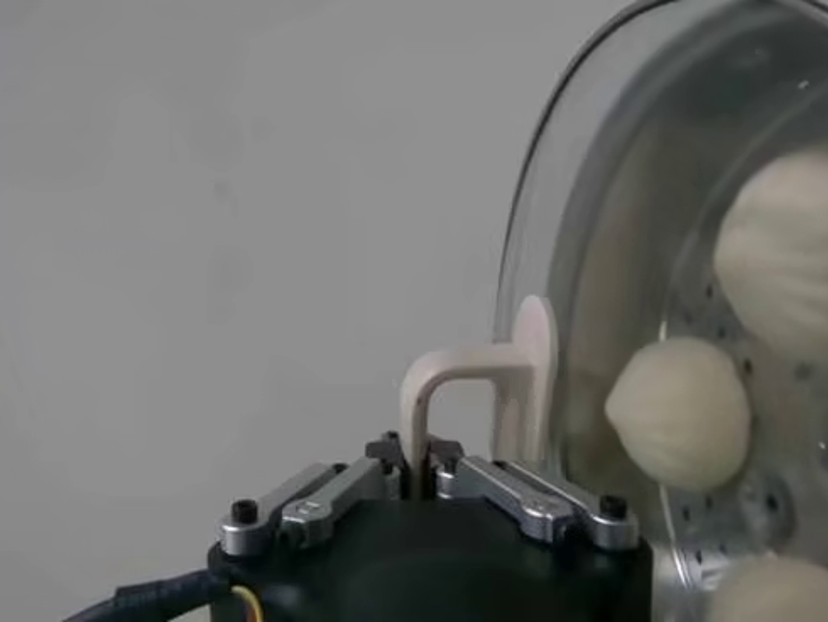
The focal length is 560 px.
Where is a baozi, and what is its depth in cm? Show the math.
Position in the image: (678, 414)
Endpoints: (649, 347), (717, 485)
Apparent size = √((717 − 649)² + (485 − 347)²) = 154 px
Physical size ≈ 7.2 cm
Depth = focal length × physical size / apparent size = 560 × 7.2 / 154 = 26.2 cm
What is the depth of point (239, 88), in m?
0.470
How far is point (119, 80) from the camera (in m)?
0.474
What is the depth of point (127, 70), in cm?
47.2
